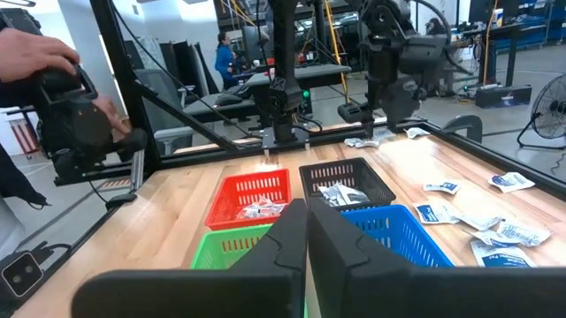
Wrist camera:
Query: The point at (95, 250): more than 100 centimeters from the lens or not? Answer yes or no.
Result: no
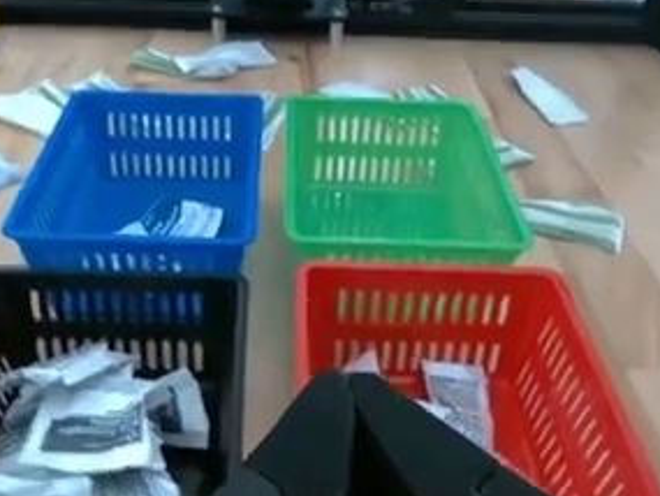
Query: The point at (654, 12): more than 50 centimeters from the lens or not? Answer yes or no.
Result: yes
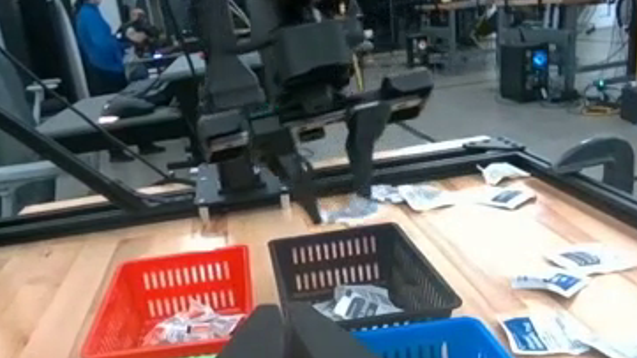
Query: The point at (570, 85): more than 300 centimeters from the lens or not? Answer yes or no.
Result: yes
